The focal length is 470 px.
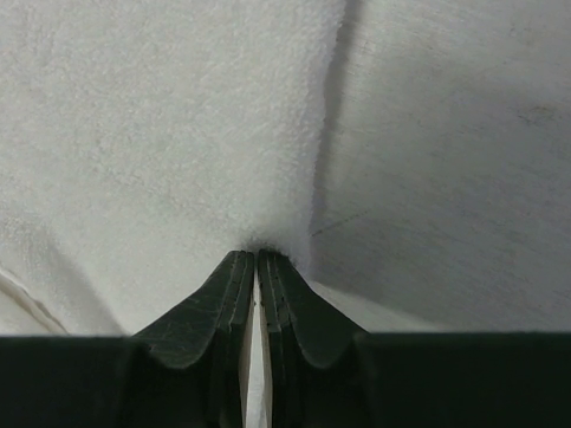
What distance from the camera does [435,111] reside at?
100 millimetres

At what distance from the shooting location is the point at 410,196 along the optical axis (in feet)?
0.376

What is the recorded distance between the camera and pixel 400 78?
0.324 ft

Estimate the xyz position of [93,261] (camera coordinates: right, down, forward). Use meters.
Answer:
(-0.080, 0.020, 0.191)

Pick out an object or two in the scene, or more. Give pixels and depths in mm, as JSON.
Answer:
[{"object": "cloth", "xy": [118, 92], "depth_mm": 131}]

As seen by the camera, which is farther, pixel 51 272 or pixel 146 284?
pixel 51 272

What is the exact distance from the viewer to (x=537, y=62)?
3.40 inches

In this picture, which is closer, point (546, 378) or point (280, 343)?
point (546, 378)

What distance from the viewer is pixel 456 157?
0.340 feet

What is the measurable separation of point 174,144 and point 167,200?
23mm

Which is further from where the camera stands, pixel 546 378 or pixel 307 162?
pixel 307 162

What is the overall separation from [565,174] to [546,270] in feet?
0.083

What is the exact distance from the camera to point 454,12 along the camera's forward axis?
0.286 ft

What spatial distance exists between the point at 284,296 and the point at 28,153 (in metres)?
0.122

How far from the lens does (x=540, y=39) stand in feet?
0.276

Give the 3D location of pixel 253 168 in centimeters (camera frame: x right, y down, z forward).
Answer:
(-0.9, -1.2, 12.6)

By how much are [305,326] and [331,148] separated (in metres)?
0.049

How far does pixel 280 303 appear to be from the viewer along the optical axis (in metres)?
0.100
